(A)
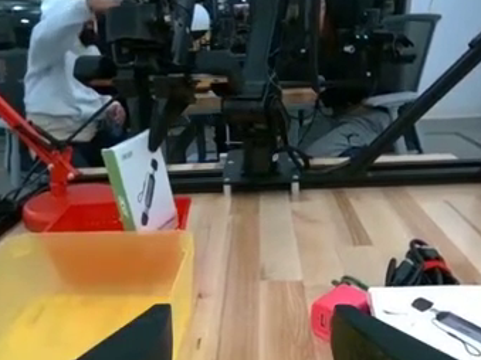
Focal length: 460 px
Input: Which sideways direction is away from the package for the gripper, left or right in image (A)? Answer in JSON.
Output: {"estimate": "right"}
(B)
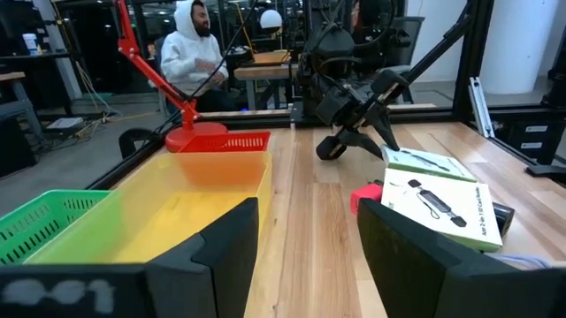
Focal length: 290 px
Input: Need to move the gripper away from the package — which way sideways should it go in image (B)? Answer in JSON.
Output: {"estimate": "left"}
